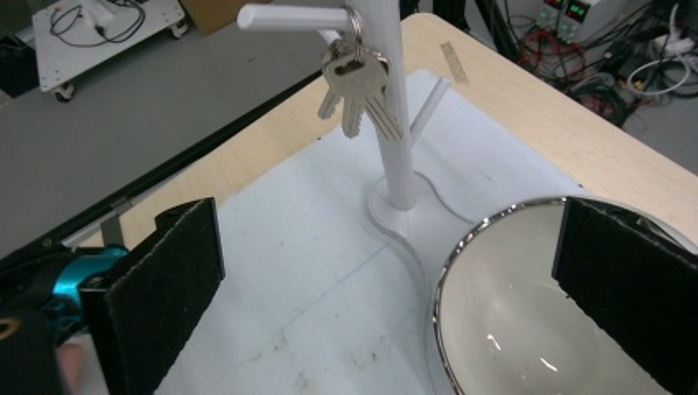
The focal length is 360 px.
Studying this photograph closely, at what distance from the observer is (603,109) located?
3.303 ft

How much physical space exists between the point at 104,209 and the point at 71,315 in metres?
1.12

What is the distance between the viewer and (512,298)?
9.53 inches

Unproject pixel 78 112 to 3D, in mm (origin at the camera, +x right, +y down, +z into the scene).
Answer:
(-1095, -342, 1438)

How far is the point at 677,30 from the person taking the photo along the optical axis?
1.04m

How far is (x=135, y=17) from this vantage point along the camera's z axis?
152.0cm

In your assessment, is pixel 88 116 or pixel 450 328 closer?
pixel 450 328

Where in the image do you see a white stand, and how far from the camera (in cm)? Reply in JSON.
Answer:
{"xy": [395, 124], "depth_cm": 19.2}

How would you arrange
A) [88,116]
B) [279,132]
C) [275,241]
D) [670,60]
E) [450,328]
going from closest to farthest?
1. [450,328]
2. [275,241]
3. [279,132]
4. [670,60]
5. [88,116]

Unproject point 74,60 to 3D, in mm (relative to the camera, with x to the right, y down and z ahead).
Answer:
(-1119, -561, 1452)

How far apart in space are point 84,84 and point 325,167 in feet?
5.49

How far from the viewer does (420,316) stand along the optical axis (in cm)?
26.5

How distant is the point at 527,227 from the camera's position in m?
0.20

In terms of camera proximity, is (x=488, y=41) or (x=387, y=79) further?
(x=488, y=41)

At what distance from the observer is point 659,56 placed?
3.424 feet

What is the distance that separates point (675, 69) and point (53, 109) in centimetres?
223.0

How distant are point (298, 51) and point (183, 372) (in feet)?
4.18

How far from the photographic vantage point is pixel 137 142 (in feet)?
4.25
